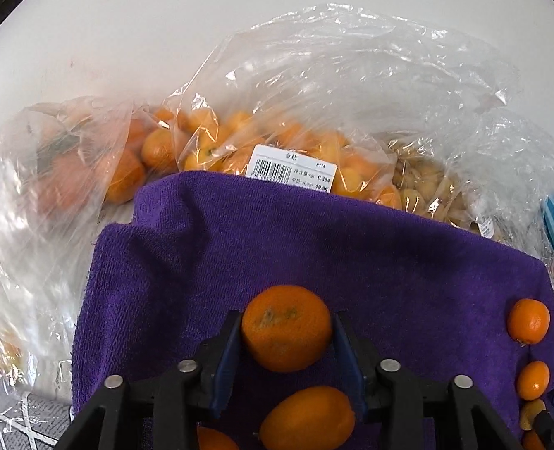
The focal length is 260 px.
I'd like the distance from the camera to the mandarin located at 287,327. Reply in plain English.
The mandarin located at 287,327 lies at roughly 9.5 cm from the camera.

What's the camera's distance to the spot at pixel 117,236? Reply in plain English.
Relative to the camera, the spot at pixel 117,236 sits at a depth of 9.4 cm.

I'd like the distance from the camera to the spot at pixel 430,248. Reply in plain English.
From the look of it, the spot at pixel 430,248 is 14.7 cm from the camera.

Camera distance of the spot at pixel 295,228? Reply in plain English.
The picture puts the spot at pixel 295,228 at a depth of 14.5 cm.

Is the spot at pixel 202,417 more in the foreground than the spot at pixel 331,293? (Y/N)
Y.

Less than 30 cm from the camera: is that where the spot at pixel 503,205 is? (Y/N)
Y.

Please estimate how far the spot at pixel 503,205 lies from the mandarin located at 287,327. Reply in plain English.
The vector from the spot at pixel 503,205 to the mandarin located at 287,327 has a length of 22.6 cm.

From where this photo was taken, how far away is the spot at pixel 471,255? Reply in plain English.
The camera sees the spot at pixel 471,255 at a depth of 14.7 cm.

